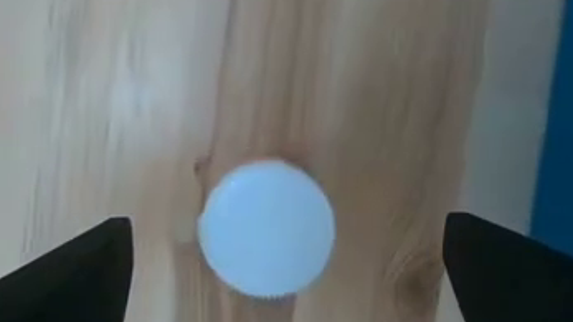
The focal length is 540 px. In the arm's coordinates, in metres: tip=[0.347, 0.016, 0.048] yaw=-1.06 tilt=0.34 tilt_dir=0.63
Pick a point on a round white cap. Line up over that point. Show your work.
Round white cap: at (265, 227)
Going straight down, the gripper lands at: (285, 238)
Error right in the picture: about -0.003 m
Error up in the picture: about 0.004 m
Picture right, in the arm's axes = (cos(yaw), sin(yaw)) = (cos(-1.06), sin(-1.06)) = (0.489, -0.872)
Picture up, in the arm's axes = (-sin(yaw), cos(yaw)) = (0.872, 0.489)
Move = error right * picture right + error up * picture up = -0.003 * (0.489, -0.872) + 0.004 * (0.872, 0.489) = (0.002, 0.005) m
Target = tip + move = (0.347, 0.016) + (0.002, 0.005) = (0.349, 0.021) m
Distance to move = sqrt(0.002^2 + 0.005^2) = 0.005 m
Lined up already (within 0.02 m)? 0.005 < 0.02, so yes
